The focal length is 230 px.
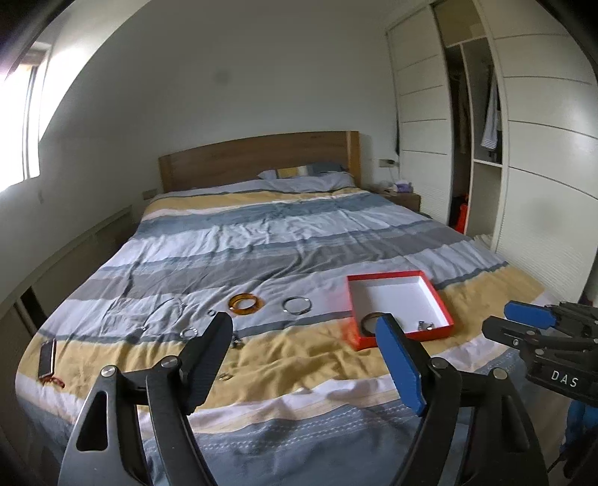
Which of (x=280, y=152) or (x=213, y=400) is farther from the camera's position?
(x=280, y=152)

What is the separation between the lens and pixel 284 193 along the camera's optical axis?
1.658m

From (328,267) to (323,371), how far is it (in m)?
0.362

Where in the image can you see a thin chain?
(176, 305)

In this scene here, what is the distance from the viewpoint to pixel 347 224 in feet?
3.293

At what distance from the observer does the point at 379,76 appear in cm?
173.4

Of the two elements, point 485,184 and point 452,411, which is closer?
point 452,411

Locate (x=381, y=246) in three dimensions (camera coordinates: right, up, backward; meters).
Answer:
(0.271, 0.030, -0.783)

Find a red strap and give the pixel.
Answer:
[58,382]

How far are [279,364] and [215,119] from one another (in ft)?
6.754

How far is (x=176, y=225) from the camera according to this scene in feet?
4.006

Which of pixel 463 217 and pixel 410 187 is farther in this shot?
pixel 410 187

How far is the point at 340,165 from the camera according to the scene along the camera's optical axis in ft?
6.494

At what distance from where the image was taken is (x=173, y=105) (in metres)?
1.531

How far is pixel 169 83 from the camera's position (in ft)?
4.680

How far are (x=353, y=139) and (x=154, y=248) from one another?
1845mm

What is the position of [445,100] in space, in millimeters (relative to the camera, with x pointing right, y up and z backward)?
(1097, 1194, -1235)

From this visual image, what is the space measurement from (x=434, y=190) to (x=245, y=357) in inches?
76.92

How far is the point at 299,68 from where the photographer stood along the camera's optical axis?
1.631 meters
